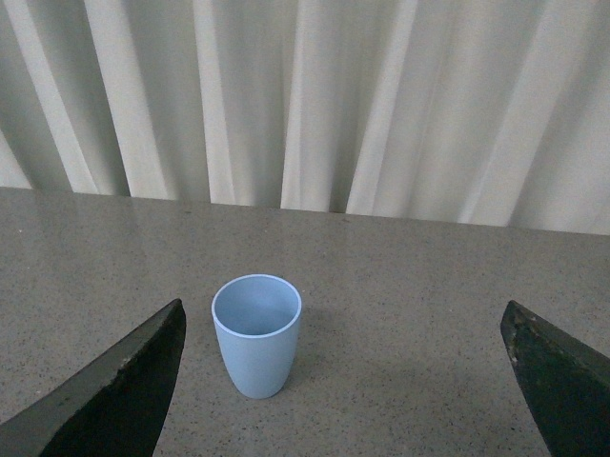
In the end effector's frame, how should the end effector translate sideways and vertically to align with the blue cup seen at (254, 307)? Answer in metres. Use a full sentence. Move the gripper 0.058 m to the left and 0.186 m down.
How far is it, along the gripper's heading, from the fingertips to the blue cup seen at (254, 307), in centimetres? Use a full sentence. The along-axis distance from the fingertips to the blue cup seen at (254, 307) works out to 21.8 cm.
